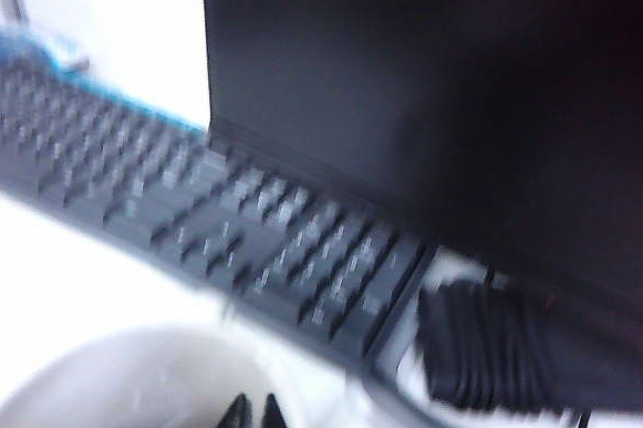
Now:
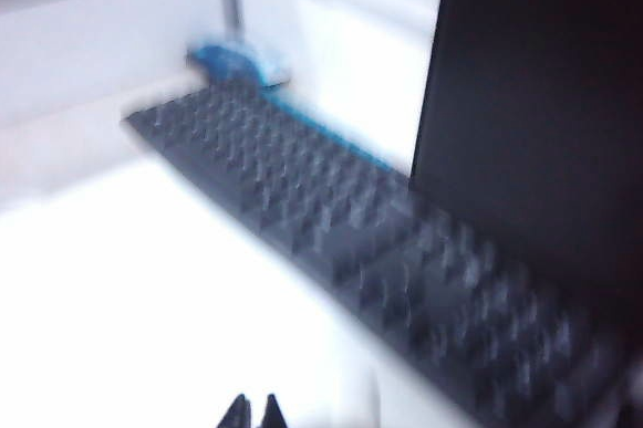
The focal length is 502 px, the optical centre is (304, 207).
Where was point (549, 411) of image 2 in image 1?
[360, 309]
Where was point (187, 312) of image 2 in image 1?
out of view
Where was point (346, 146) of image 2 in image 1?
[153, 116]
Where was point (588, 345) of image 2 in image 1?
[386, 250]
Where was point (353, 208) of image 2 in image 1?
[166, 171]
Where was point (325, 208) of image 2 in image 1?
[136, 175]
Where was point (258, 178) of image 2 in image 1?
[56, 156]
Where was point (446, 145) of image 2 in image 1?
[233, 79]
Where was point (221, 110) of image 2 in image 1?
[5, 94]
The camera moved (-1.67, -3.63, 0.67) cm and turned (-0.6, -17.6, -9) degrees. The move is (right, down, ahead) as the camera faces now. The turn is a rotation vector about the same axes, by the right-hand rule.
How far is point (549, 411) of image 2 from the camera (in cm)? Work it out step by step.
Match in image 1: (360, 309)
Lens distortion: small
Without the rotation = (360, 309) rotated by (0.6, 17.6, 9) degrees = (508, 333)
Disparity in y = 333 - 411 = -78 px
Pixels from centre = 333 - 207 = 126 px
Depth = (focal length * move down - pixels from centre * move ahead) / disparity = (502 * (-3.63) - 126 * 0.67) / (-78) = (-1822.26 - 84.42) / (-78) = -1906.68 / (-78) = 24.4 cm
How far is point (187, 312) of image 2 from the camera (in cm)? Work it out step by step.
Match in image 1: out of view, so can't triangulate
Depth by eye: about 32.7 cm
